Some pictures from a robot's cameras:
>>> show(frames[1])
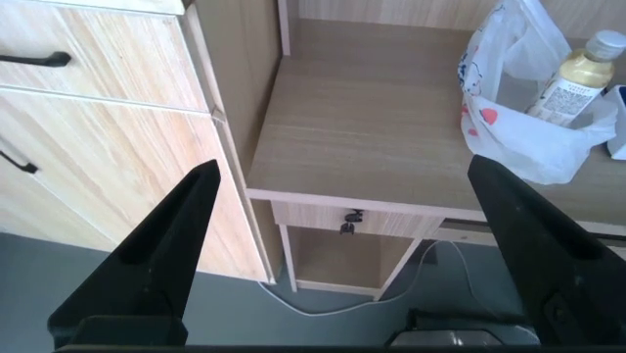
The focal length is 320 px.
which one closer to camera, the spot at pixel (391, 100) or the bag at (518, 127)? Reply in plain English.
Of the spot at pixel (391, 100) and the bag at (518, 127), the lower depth value goes to the bag at (518, 127).
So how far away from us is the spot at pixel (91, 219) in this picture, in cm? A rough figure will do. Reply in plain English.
The image puts the spot at pixel (91, 219) at a depth of 81 cm.
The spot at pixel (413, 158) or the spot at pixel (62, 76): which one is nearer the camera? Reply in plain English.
Of the spot at pixel (413, 158) and the spot at pixel (62, 76), the camera is closer to the spot at pixel (62, 76).
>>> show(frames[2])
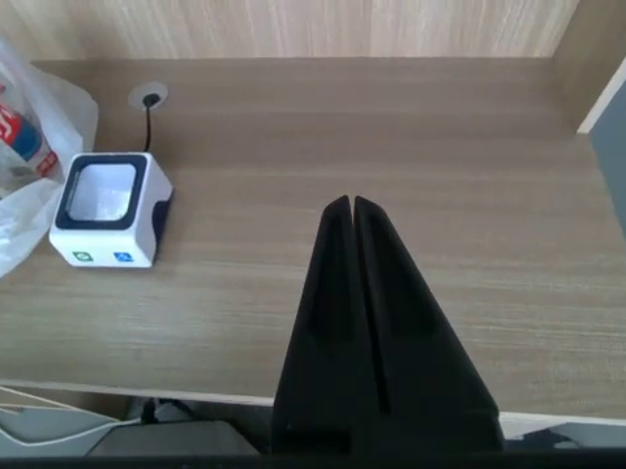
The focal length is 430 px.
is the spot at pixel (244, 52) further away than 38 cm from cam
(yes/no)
Yes.
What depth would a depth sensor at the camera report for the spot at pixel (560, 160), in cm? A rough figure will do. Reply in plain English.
Relative to the camera, the spot at pixel (560, 160) sits at a depth of 52 cm.
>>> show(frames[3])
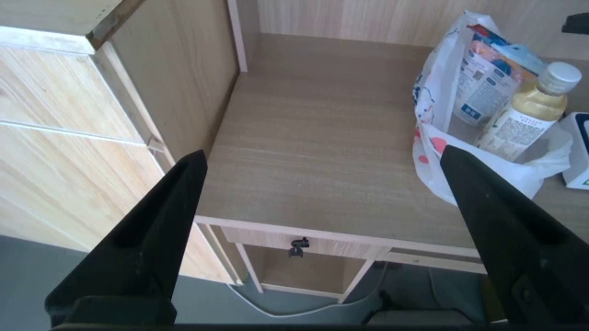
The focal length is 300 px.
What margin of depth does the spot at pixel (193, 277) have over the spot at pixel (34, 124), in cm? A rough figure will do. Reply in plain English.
Seen from the camera, the spot at pixel (193, 277) lies further off than the spot at pixel (34, 124) by about 64 cm.
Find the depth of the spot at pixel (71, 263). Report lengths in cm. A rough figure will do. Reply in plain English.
The spot at pixel (71, 263) appears at a camera distance of 113 cm.
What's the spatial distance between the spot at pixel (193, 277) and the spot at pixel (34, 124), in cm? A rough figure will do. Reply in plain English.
As the crow flies, the spot at pixel (193, 277) to the spot at pixel (34, 124) is 76 cm.
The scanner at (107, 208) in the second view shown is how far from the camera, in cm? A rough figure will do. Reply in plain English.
The scanner at (107, 208) in the second view shown is at a depth of 44 cm.
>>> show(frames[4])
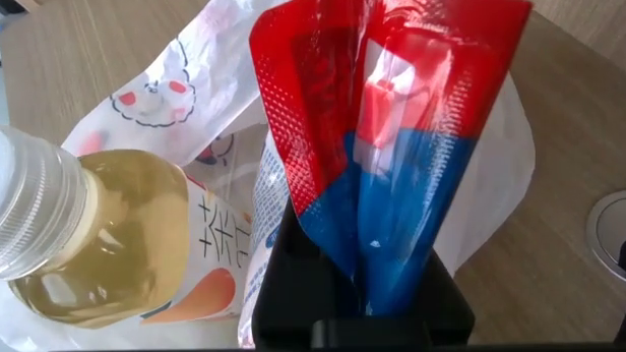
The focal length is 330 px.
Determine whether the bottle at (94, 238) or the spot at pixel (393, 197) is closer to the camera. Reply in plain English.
The bottle at (94, 238) and the spot at pixel (393, 197) differ in depth, and the closer of them is the spot at pixel (393, 197).
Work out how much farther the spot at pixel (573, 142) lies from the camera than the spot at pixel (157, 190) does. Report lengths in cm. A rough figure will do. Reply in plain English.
The spot at pixel (573, 142) is more remote from the camera than the spot at pixel (157, 190) by 11 cm.
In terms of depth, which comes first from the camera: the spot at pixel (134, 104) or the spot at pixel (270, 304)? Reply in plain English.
Of the spot at pixel (134, 104) and the spot at pixel (270, 304), the one in front from the camera's view is the spot at pixel (270, 304).
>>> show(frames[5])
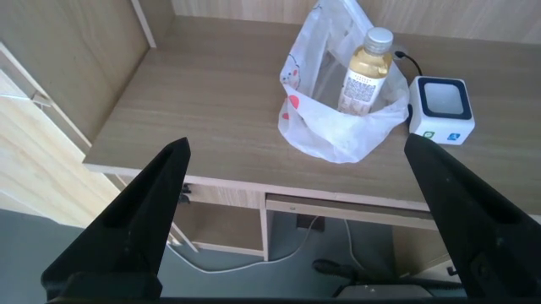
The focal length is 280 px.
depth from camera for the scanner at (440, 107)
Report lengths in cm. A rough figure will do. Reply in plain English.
The camera sees the scanner at (440, 107) at a depth of 48 cm.
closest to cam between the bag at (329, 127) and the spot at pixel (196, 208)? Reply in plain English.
Between the bag at (329, 127) and the spot at pixel (196, 208), the one closer to the camera is the bag at (329, 127).
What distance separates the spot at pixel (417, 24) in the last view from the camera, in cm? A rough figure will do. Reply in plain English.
The distance from the camera to the spot at pixel (417, 24) in the last view is 66 cm.
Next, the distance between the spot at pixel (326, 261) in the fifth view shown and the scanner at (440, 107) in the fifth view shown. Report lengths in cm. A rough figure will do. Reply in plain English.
The distance separating the spot at pixel (326, 261) in the fifth view shown and the scanner at (440, 107) in the fifth view shown is roughly 75 cm.
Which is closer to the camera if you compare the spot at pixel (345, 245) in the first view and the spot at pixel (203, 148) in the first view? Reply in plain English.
The nearer to the camera, of the spot at pixel (345, 245) in the first view and the spot at pixel (203, 148) in the first view, is the spot at pixel (203, 148) in the first view.
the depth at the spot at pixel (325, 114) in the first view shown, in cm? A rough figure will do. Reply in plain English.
The scene depth at the spot at pixel (325, 114) in the first view shown is 56 cm.
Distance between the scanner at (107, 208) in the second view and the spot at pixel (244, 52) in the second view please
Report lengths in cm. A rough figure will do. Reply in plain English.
The distance from the scanner at (107, 208) in the second view to the spot at pixel (244, 52) in the second view is 31 cm.
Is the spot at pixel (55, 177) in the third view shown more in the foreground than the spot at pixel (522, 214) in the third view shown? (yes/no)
No.
